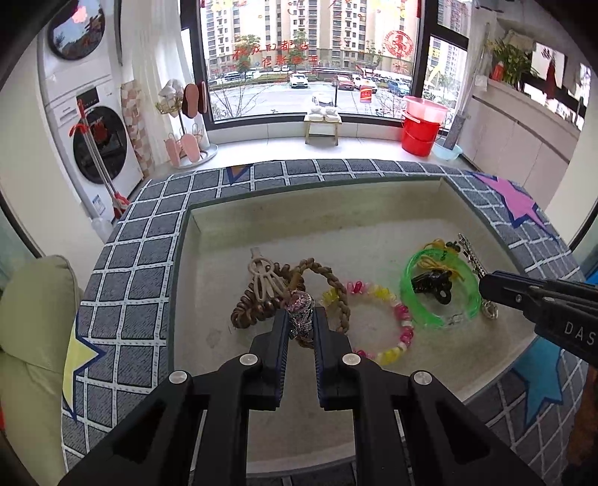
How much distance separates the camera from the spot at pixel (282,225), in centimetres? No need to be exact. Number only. 21
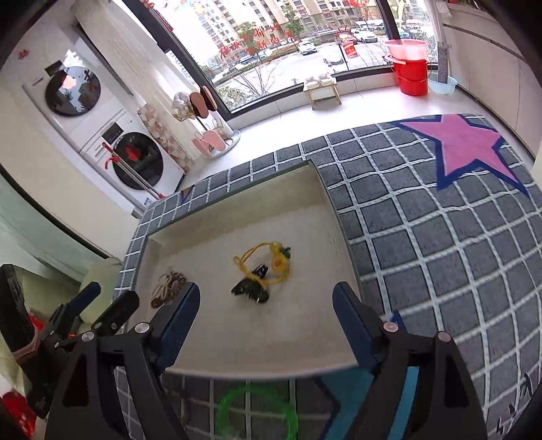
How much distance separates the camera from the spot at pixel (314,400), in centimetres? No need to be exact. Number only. 12
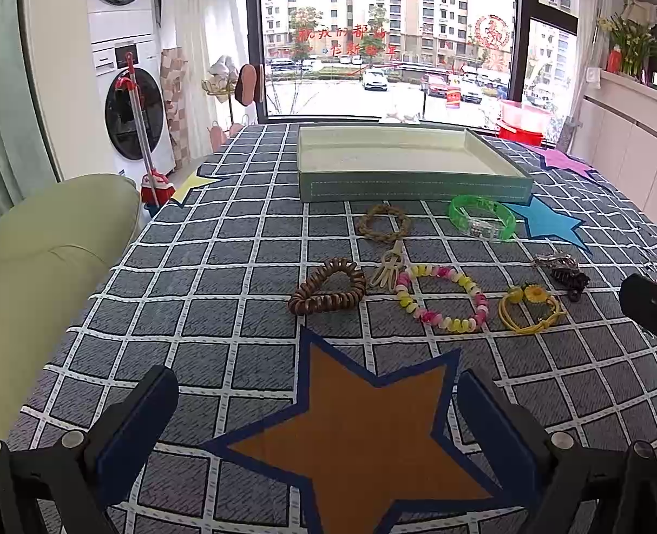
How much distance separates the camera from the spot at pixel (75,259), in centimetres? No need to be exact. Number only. 42
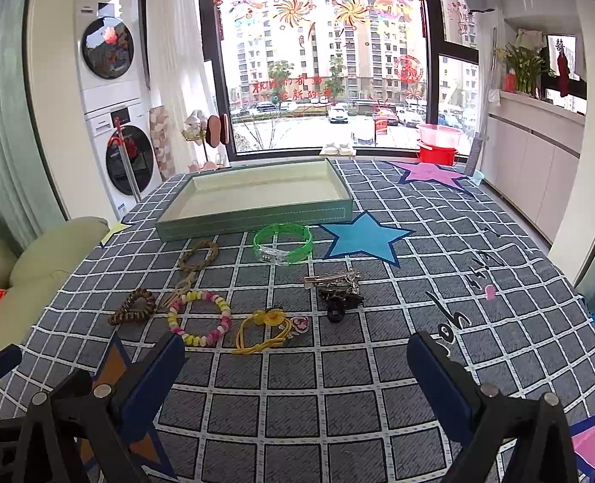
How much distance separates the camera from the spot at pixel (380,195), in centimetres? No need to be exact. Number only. 44
